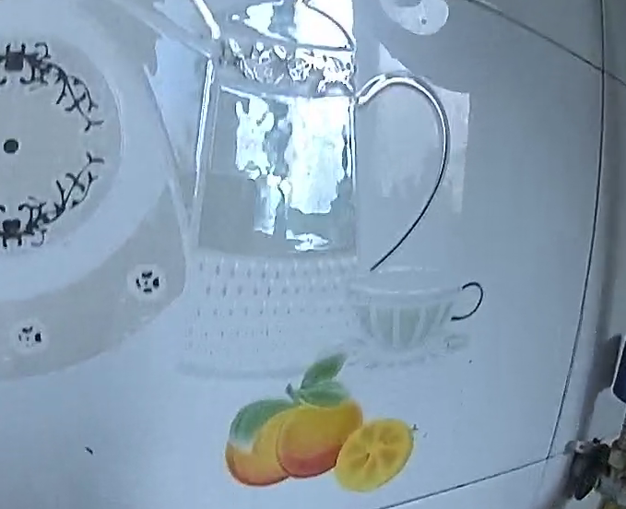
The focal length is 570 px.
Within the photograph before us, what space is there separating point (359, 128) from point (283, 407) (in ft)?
0.377

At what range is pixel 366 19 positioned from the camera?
0.710 ft

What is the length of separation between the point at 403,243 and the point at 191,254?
9.3cm

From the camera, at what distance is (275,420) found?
8.67 inches

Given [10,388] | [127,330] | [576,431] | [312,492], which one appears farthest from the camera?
[576,431]

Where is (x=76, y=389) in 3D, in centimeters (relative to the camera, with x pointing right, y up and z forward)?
(-8.0, -4.3, 17.5)

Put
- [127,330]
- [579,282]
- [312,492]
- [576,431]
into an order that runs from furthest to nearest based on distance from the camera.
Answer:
[576,431], [579,282], [312,492], [127,330]

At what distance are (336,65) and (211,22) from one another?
5.1 cm

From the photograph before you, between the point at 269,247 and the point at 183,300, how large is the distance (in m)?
0.037

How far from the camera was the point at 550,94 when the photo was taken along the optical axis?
28.2 centimetres

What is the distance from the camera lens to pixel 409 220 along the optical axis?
24.1cm

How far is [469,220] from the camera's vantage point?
0.260 metres

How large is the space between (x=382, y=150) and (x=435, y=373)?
4.27 inches

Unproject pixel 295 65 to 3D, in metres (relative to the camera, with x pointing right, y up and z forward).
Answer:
(-0.005, 0.071, 0.203)

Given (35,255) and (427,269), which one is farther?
(427,269)

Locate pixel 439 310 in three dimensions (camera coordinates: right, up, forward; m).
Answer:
(0.058, -0.024, 0.258)

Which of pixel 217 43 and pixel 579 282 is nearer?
pixel 217 43

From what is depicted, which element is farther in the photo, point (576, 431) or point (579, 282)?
point (576, 431)

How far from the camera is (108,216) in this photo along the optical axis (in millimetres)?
175

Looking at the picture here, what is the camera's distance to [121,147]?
0.174 m

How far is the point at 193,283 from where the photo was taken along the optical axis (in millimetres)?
194

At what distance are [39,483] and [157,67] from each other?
149 mm

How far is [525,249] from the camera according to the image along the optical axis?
285 mm
